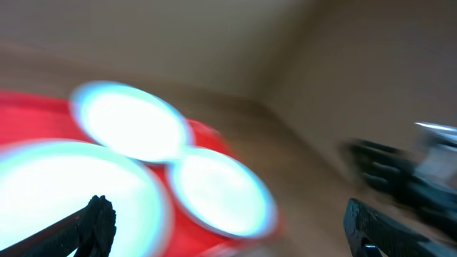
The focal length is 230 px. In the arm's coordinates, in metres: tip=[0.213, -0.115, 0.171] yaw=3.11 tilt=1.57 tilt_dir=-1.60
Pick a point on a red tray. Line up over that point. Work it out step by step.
Red tray: pixel (36, 117)
Going straight down, the gripper lands: below the image
Offset right in the image ≈ -0.206 m
Offset up in the image ≈ 0.223 m
Image right, in the arm's axes = (cos(yaw), sin(yaw)) = (cos(3.11), sin(3.11)) = (-1.000, 0.032)
Image up, in the arm's axes = (-sin(yaw), cos(yaw)) = (-0.032, -1.000)
Move = offset right * image right + offset up * image up = -0.206 * (-1.000, 0.032) + 0.223 * (-0.032, -1.000) = (0.199, -0.230) m
New position = tip + move = (0.213, -0.115) + (0.199, -0.230) = (0.412, -0.345) m
Distance to move = sqrt(0.199^2 + (-0.230)^2) = 0.304 m
Already lined up (within 0.02 m)? 0.304 >= 0.02, so no
